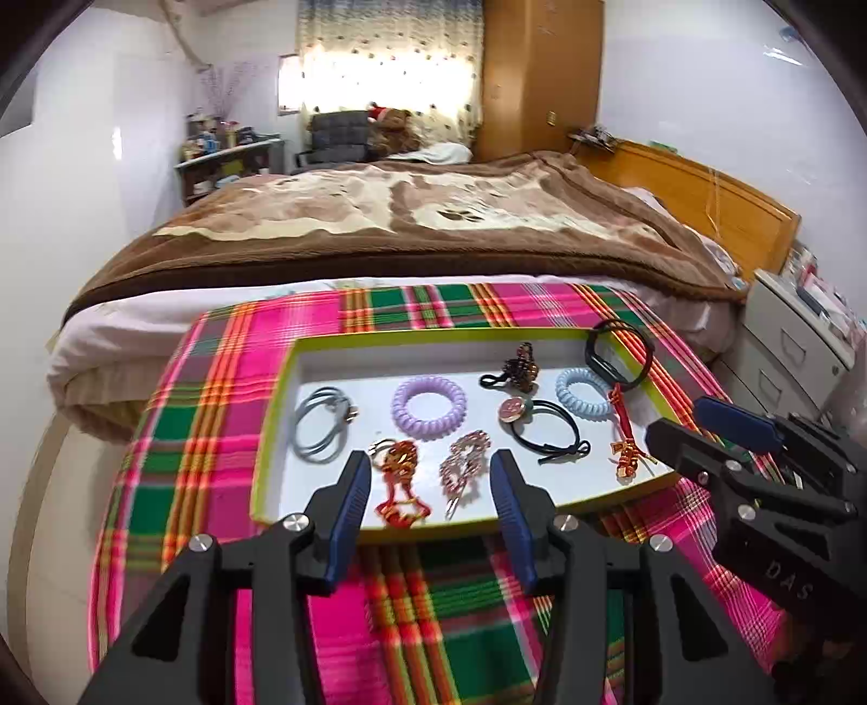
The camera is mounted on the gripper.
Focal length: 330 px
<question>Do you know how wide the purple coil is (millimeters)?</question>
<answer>51</answer>
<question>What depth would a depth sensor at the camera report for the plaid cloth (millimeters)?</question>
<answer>131</answer>
